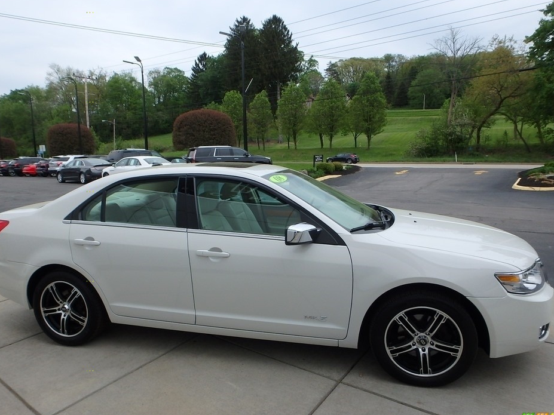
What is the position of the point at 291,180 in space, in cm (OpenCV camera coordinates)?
(13, -24, 375)

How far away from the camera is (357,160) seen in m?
42.3

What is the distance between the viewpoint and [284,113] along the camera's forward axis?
54904 mm

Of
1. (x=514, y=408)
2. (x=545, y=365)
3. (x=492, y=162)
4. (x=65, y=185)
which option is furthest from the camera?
(x=492, y=162)

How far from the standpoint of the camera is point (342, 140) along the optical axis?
67.8m

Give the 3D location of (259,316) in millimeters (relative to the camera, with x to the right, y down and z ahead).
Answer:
(-137, 826, 3238)

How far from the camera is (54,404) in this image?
289cm

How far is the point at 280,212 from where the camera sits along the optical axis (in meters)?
3.29

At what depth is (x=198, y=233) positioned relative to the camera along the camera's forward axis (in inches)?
132

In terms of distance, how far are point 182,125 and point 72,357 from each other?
123ft

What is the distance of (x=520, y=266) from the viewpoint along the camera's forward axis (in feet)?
9.63

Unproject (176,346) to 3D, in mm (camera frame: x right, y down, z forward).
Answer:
(-876, 1213, 3704)

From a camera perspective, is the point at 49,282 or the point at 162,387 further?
the point at 49,282

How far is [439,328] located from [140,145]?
7778 cm

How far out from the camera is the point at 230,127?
4009cm

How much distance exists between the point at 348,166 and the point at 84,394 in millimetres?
25110

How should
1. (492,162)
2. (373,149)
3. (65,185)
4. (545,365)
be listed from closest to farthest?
(545,365) < (65,185) < (492,162) < (373,149)

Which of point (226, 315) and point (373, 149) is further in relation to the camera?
point (373, 149)

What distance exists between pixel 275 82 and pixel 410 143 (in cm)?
4039

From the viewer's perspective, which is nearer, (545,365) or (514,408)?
(514,408)

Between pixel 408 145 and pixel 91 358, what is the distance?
4517cm

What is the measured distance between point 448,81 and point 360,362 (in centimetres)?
5272

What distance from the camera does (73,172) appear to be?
25300 mm
